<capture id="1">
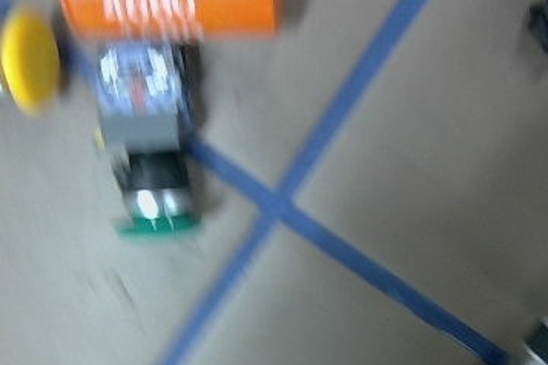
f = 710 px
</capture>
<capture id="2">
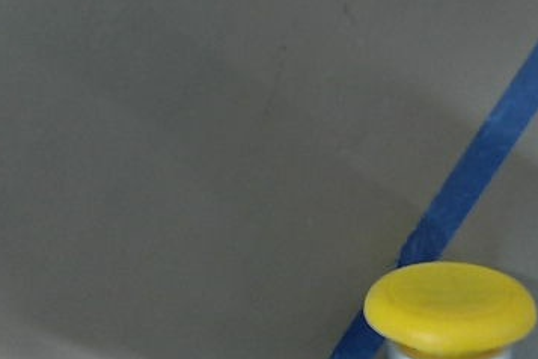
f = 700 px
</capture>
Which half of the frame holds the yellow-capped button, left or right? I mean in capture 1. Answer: left
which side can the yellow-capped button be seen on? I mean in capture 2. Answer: right
